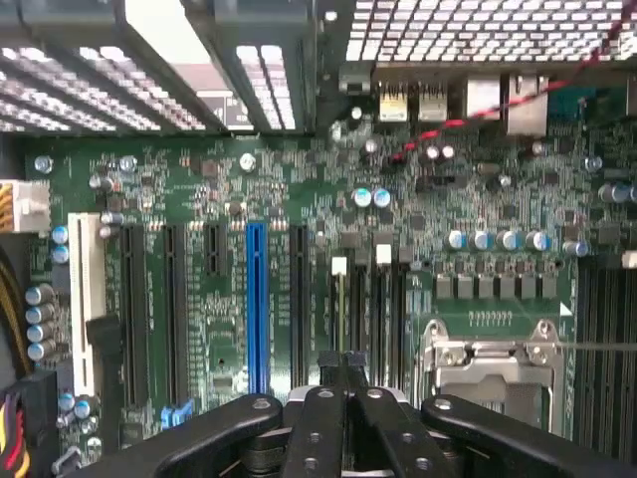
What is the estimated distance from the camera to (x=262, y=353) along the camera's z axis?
0.192m

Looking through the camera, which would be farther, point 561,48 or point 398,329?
point 398,329

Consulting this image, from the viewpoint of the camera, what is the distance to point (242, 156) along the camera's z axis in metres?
0.192

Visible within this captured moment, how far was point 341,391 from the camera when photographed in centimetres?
11.2

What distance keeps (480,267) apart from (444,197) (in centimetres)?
3.9

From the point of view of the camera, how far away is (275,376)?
0.198 meters

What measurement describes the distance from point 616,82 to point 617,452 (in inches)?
7.14

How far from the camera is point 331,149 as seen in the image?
0.193 metres

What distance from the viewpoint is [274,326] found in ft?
0.646

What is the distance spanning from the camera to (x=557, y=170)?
0.636ft

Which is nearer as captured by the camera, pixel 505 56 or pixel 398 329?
pixel 505 56

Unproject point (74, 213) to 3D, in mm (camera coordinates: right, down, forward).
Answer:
(-121, -15, 193)

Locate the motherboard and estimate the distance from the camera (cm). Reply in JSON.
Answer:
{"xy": [199, 178], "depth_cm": 19.3}

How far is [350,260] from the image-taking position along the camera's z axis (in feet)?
0.629

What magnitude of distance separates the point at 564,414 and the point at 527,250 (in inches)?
3.44

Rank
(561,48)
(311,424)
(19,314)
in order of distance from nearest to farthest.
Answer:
(311,424)
(561,48)
(19,314)

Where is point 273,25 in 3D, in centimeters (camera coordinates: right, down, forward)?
(-1.0, -4.8, 8.5)

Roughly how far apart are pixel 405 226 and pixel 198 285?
107 mm
